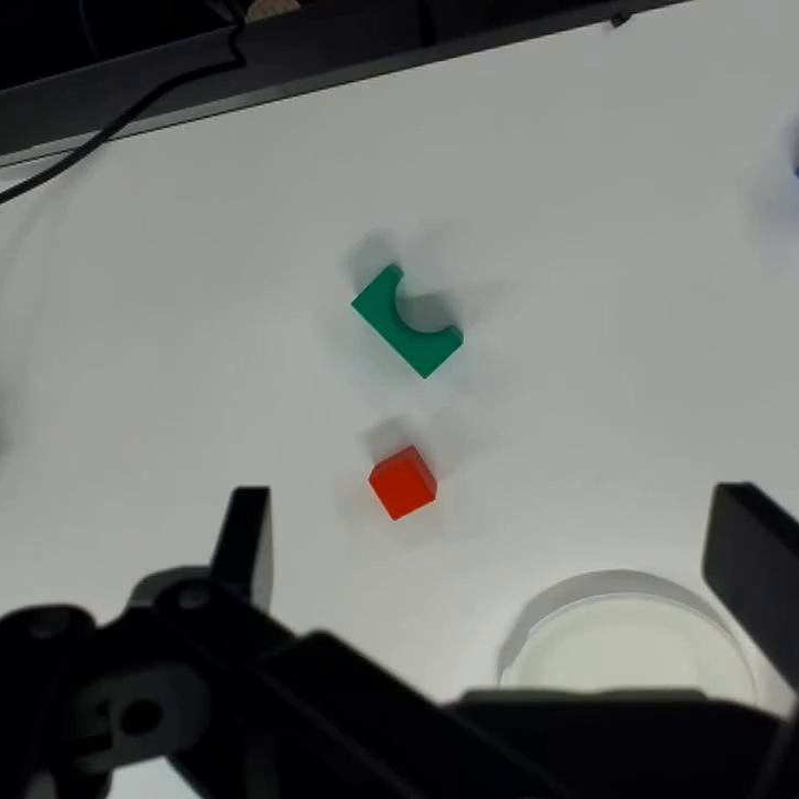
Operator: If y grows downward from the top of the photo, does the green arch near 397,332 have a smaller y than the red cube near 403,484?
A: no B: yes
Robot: B
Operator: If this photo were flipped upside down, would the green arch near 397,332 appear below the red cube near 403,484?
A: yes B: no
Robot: A
